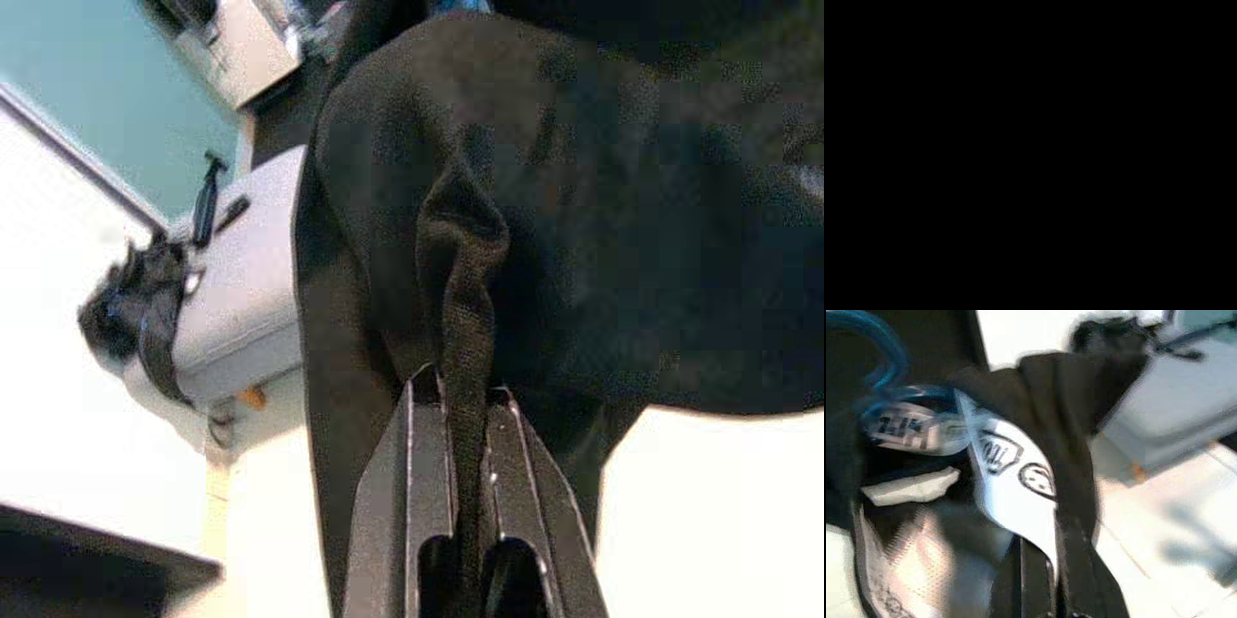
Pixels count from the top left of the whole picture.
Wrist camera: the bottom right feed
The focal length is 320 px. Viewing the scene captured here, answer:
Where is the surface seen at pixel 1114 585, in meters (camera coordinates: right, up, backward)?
(0.020, -0.029, -0.077)

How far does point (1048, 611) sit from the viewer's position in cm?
6.8

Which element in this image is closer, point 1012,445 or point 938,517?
point 1012,445

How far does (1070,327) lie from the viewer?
1.16 m

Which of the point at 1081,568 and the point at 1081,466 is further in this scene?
the point at 1081,466

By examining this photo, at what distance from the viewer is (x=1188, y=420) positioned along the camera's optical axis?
0.92 m

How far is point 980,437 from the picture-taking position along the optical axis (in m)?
0.11

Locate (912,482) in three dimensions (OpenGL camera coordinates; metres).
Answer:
(-0.059, -0.009, -0.155)

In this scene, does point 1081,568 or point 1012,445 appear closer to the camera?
point 1081,568

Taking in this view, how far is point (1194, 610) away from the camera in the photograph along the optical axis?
883mm

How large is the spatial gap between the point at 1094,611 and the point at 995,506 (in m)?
0.04

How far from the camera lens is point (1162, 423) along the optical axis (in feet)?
2.94

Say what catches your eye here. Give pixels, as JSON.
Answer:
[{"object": "blue hanger", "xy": [843, 317]}, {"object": "white printed band", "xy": [1003, 457]}]

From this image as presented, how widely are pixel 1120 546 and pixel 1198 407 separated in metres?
0.47

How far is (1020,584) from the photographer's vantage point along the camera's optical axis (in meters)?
0.07

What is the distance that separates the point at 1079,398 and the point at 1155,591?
0.92 m

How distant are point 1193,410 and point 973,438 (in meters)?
0.94

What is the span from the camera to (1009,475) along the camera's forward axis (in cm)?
9.6
